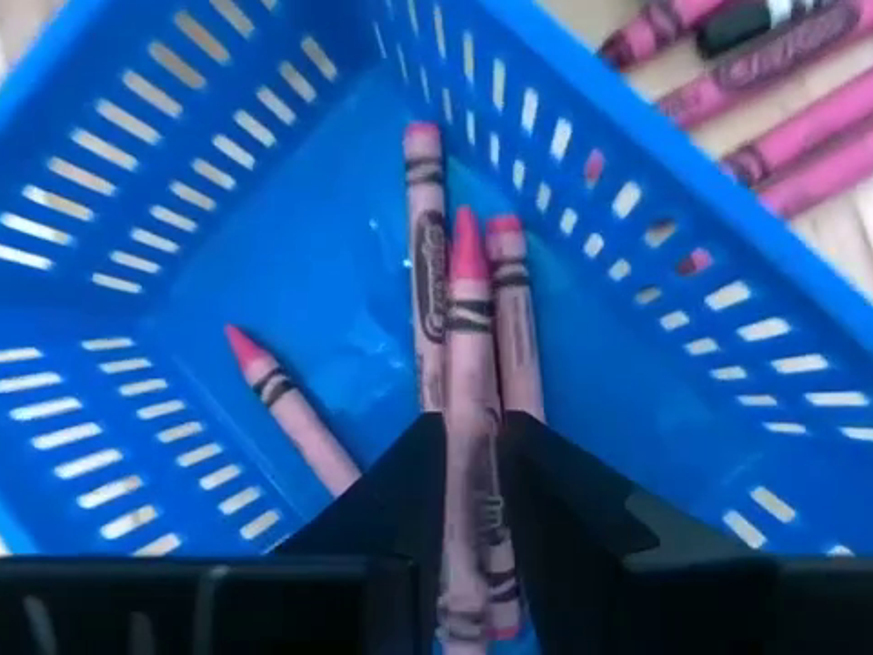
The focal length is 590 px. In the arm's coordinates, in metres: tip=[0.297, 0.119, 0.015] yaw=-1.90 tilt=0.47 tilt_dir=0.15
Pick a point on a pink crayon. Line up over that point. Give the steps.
Pink crayon: pixel (470, 346)
Spot straight below the gripper: (484, 431)
Offset right in the image ~ -0.003 m
Offset up in the image ~ 0.016 m
Image right, in the arm's axes = (cos(yaw), sin(yaw)) = (cos(-1.90), sin(-1.90)) = (-0.323, -0.946)
Image up, in the arm's axes = (-sin(yaw), cos(yaw)) = (0.946, -0.323)
Move = offset right * image right + offset up * image up = -0.003 * (-0.323, -0.946) + 0.016 * (0.946, -0.323) = (0.016, -0.002) m
New position = tip + move = (0.297, 0.119) + (0.016, -0.002) = (0.313, 0.117) m
Distance to move = sqrt(0.016**2 + (-0.002)**2) = 0.016 m
Lined up before the move (within 0.02 m)? 0.016 < 0.02, so yes
